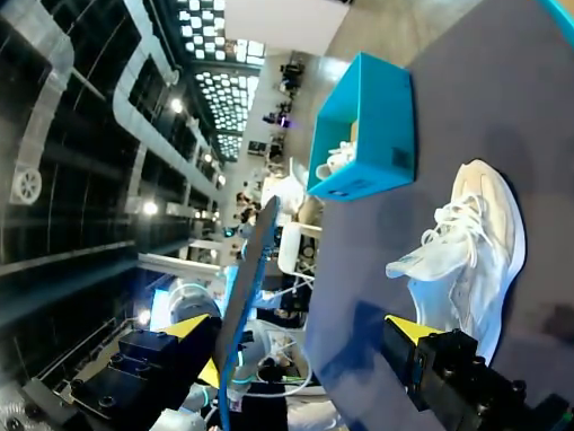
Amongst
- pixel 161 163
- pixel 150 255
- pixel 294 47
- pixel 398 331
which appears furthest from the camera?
pixel 161 163

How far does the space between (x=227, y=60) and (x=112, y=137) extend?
414.1 cm

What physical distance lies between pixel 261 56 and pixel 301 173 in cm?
573.8

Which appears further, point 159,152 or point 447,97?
point 159,152

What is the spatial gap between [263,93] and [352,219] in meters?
7.257

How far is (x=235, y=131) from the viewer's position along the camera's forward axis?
7894 mm

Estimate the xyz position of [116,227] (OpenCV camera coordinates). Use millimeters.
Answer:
(-4439, 213, 5015)

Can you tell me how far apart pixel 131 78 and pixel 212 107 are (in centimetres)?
346.0

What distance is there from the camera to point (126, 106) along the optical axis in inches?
175.32

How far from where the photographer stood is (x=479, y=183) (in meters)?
0.211

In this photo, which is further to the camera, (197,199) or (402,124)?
(197,199)

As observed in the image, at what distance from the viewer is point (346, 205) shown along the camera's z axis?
0.767m

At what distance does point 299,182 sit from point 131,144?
536.7cm

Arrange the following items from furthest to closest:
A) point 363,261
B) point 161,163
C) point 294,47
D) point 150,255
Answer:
point 161,163 → point 150,255 → point 294,47 → point 363,261

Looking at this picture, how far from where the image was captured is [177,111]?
6801 millimetres

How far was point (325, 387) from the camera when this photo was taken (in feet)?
2.091

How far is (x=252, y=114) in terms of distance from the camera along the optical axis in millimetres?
7183

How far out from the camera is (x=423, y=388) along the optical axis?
5.7 centimetres

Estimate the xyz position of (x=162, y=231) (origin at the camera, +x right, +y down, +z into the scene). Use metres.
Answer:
(-4.127, 0.477, 7.110)

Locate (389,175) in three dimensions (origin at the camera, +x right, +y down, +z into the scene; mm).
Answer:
(202, -82, 436)

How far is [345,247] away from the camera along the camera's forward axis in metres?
0.726

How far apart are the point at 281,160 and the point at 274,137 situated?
32.92 inches
